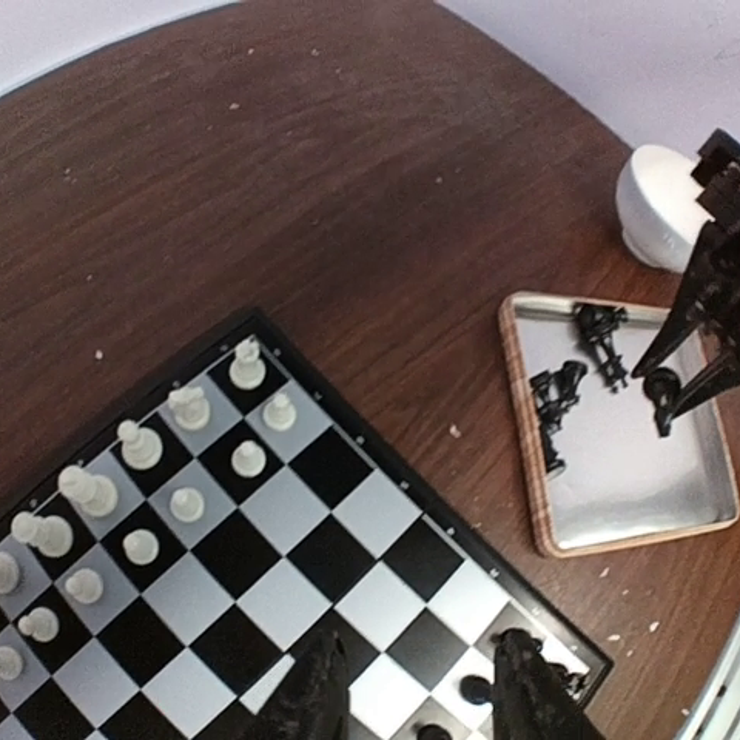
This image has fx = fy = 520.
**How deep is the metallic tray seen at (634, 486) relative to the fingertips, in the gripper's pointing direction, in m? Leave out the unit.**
0.197

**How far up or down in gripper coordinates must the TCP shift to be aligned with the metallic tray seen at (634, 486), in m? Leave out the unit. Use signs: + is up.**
-0.103

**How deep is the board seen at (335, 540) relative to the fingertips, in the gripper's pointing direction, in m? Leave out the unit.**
0.122

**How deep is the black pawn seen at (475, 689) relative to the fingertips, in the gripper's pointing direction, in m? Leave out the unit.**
0.077

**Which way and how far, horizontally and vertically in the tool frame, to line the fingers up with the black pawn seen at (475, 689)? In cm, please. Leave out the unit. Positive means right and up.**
(2.6, -13.7)

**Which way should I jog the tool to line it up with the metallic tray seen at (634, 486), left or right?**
right

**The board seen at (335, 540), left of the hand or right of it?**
left

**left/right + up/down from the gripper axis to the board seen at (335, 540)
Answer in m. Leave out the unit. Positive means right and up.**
(-0.041, -0.078)

